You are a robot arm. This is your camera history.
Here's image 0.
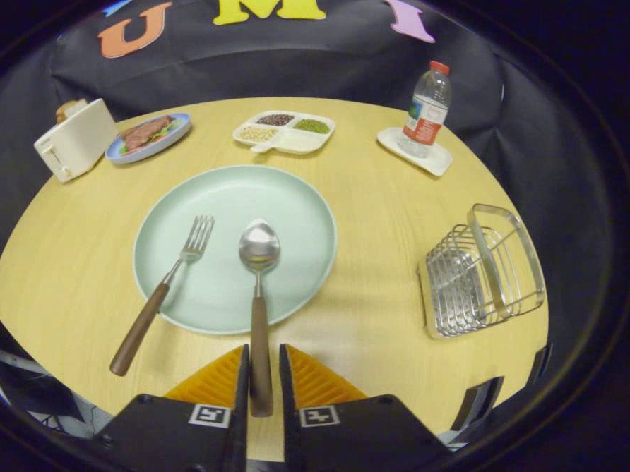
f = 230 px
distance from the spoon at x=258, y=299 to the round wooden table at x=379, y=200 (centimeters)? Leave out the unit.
21.1
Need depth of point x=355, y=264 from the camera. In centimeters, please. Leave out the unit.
22.9
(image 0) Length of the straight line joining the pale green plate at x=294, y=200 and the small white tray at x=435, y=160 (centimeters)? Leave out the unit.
31.9
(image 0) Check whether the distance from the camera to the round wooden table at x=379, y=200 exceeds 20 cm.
Yes
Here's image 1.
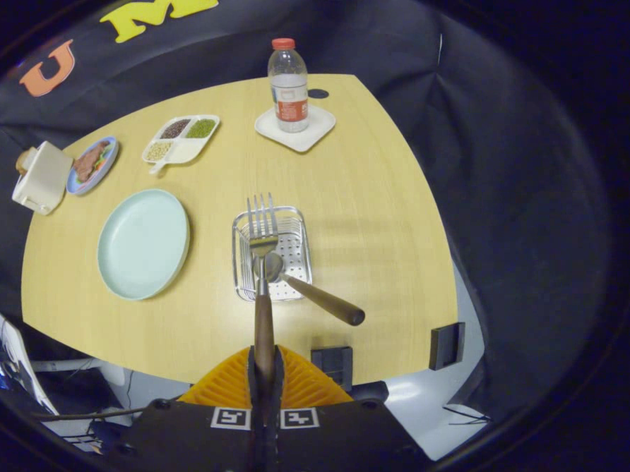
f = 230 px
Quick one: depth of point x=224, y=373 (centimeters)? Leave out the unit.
8.5
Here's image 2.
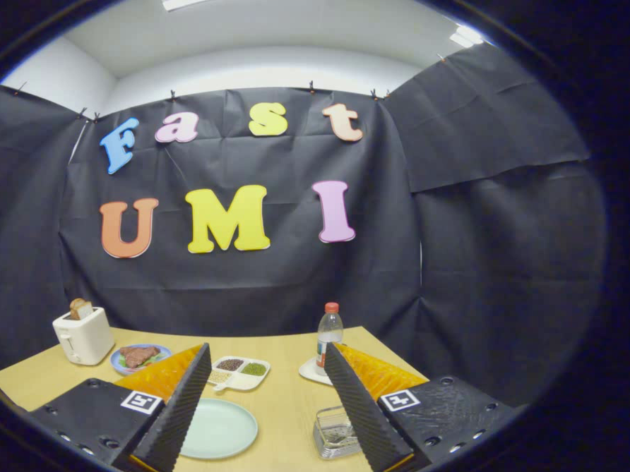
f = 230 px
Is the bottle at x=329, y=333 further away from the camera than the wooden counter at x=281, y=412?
Yes
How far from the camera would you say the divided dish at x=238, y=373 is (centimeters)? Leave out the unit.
45.6
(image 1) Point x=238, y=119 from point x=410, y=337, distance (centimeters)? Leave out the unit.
56.9
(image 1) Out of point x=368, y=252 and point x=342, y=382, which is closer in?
point x=342, y=382
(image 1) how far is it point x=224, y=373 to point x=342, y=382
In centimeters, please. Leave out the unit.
21.1
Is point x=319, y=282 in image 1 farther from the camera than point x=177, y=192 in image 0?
Yes
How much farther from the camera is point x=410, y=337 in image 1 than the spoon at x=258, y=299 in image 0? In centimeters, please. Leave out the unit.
10.8
